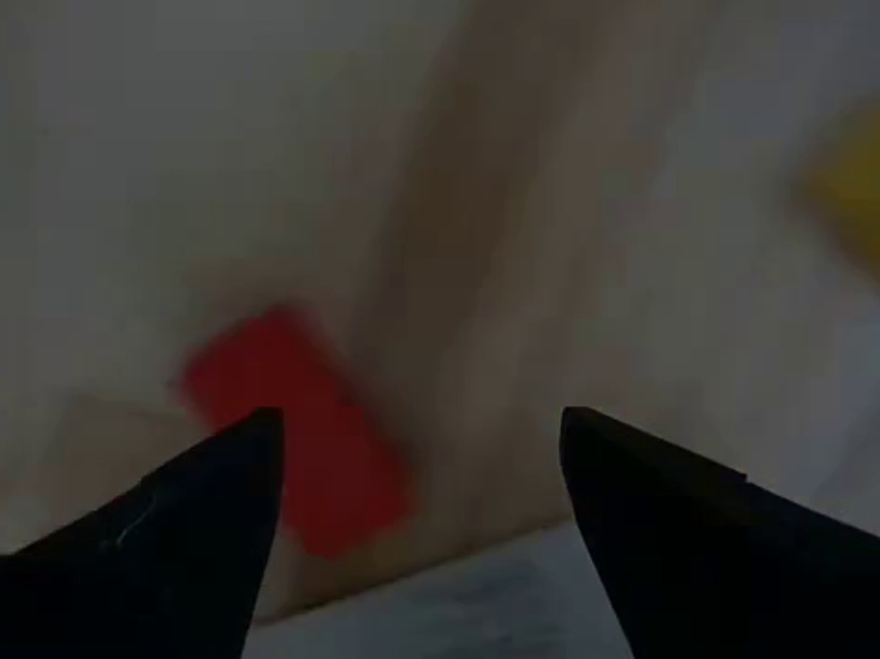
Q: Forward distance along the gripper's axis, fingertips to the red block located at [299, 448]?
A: Approx. 2.9 cm
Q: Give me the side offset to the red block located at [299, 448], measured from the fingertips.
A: 2.7 cm left
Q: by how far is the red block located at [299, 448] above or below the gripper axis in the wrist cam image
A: 2.2 cm down
